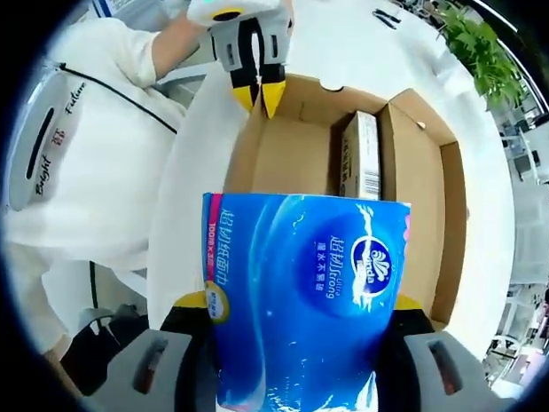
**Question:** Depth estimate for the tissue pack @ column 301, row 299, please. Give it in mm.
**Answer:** 60 millimeters

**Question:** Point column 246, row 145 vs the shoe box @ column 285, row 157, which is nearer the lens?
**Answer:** point column 246, row 145

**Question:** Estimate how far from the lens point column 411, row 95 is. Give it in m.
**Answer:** 0.152 meters

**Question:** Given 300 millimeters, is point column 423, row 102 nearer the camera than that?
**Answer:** yes

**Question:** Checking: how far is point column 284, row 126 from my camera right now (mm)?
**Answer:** 260 millimeters

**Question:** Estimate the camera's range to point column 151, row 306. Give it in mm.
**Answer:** 216 millimeters

